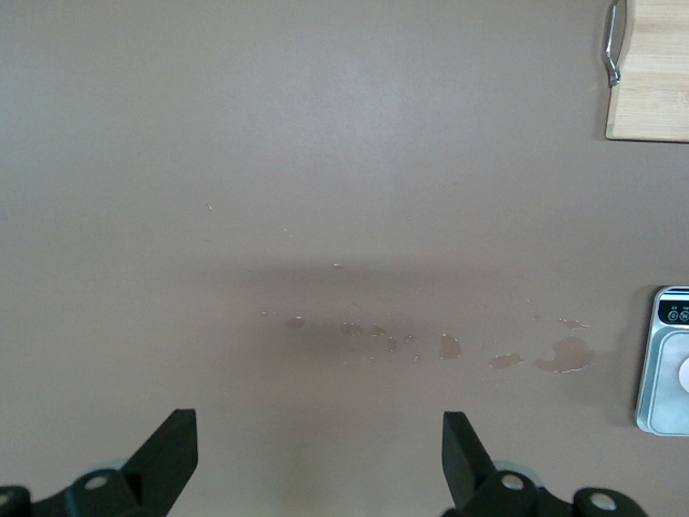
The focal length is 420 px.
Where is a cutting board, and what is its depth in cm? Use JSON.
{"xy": [648, 70], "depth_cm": 47.8}
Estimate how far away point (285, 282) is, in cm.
54.7
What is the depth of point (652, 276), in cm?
53.5
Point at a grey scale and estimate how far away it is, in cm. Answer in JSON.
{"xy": [670, 361], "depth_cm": 52.3}
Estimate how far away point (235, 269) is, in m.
0.55
